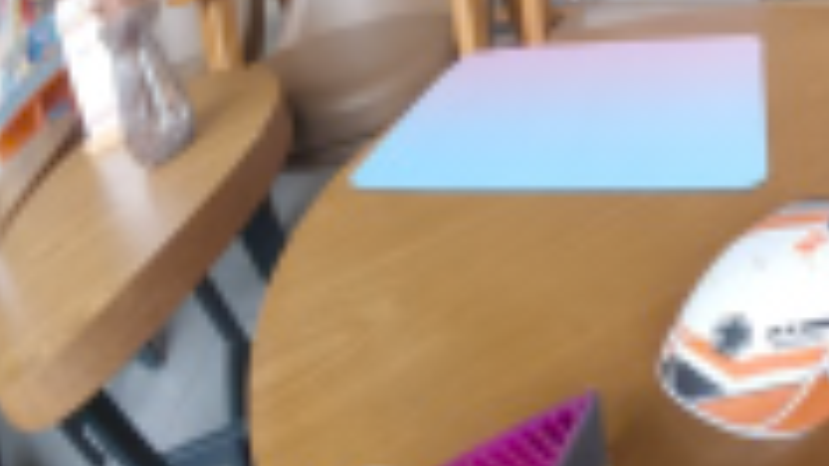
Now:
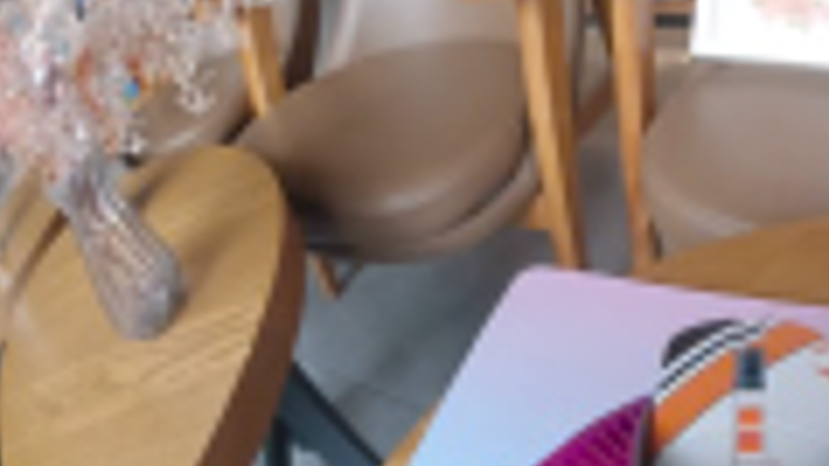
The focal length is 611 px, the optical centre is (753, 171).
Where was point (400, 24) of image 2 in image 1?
[340, 9]
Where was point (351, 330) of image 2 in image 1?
hidden
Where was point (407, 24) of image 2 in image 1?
[346, 6]
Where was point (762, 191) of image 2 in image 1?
hidden
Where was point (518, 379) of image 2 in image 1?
[461, 91]
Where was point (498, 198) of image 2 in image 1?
hidden
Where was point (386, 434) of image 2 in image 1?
hidden
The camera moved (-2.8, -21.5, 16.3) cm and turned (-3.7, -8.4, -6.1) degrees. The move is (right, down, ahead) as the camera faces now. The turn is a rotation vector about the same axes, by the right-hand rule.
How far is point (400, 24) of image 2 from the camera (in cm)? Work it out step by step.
In image 1: (340, 9)
Lens distortion: too large to triangulate
Estimated depth: about 87.0 cm
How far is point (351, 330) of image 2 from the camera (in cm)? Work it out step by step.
In image 1: hidden, so can't triangulate
Estimated depth: about 91.3 cm
